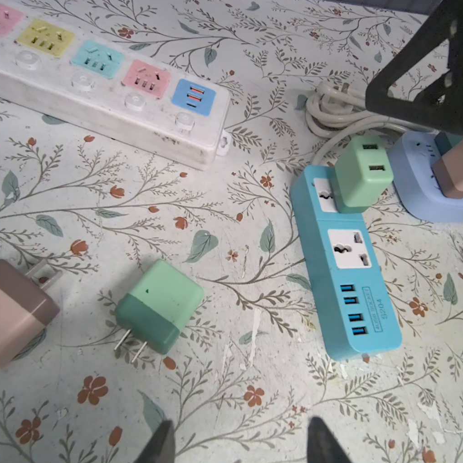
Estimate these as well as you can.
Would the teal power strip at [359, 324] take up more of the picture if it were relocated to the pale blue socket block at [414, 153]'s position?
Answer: no
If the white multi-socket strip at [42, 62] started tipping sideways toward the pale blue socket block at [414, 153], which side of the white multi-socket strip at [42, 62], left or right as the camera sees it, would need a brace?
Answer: right
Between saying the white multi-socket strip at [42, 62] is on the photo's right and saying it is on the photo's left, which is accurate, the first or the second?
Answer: the second
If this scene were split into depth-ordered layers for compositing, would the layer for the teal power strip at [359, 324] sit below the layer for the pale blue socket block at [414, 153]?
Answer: no
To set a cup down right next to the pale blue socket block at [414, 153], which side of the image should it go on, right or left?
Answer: right
